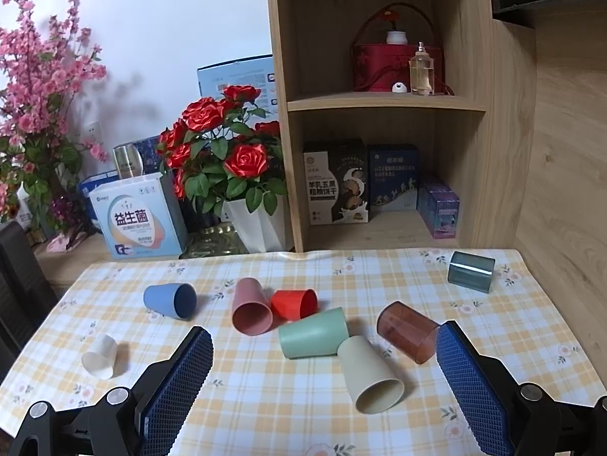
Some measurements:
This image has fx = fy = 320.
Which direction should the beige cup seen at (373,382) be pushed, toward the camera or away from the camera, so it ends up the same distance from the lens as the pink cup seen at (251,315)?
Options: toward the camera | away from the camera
away from the camera
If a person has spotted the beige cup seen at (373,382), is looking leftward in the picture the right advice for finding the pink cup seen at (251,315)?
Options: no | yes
yes
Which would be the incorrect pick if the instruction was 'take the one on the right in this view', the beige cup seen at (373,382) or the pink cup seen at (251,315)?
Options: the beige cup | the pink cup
the pink cup
